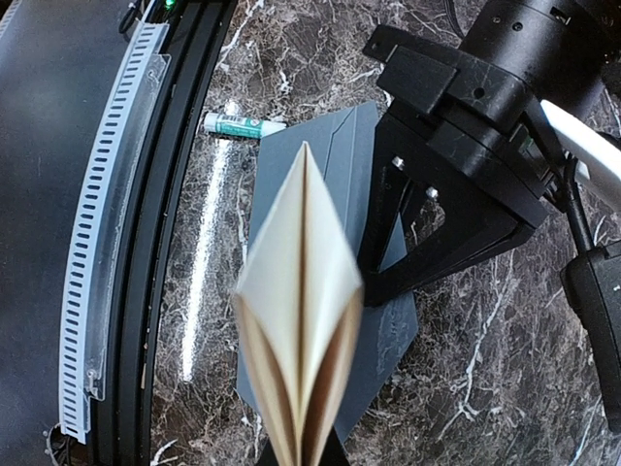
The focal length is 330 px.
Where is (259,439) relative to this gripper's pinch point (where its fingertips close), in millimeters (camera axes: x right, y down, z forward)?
(-43, 158, 201)

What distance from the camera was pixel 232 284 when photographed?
1.024ft

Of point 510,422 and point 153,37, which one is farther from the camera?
point 153,37

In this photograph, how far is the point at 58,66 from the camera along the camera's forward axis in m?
0.34

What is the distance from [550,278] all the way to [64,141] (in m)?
0.61

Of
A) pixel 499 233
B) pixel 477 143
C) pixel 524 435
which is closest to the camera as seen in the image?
pixel 477 143

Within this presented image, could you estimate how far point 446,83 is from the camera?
7.4 centimetres

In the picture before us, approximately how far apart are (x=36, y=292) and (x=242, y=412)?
0.28 m

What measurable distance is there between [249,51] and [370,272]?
0.31 m

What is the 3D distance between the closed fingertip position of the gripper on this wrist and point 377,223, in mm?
79

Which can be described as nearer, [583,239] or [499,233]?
[583,239]

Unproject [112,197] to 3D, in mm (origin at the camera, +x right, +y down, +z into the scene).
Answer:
(-204, -39, 318)

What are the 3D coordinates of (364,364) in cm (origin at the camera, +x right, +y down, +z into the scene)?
(2.9, 6.1, 14.6)

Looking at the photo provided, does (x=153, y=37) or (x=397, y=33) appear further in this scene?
(x=153, y=37)

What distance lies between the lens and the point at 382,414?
11.73 inches

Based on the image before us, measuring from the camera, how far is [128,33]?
343 millimetres

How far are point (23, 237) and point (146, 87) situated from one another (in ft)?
0.78

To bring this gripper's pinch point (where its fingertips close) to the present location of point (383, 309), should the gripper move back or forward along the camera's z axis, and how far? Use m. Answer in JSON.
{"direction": "forward", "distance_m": 0.048}

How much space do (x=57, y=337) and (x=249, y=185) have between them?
28.5 centimetres

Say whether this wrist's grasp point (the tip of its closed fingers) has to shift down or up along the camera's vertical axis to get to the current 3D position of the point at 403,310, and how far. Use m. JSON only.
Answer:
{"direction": "up", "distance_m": 0.019}

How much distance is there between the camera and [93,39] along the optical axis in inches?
13.51

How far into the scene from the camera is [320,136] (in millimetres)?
190

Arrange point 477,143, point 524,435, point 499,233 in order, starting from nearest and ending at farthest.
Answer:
point 477,143
point 499,233
point 524,435

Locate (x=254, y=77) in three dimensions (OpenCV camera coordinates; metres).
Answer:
(-0.051, -0.172, 0.338)

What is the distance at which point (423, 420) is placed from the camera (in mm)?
297

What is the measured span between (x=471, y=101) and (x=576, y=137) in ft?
0.11

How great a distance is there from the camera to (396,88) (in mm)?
88
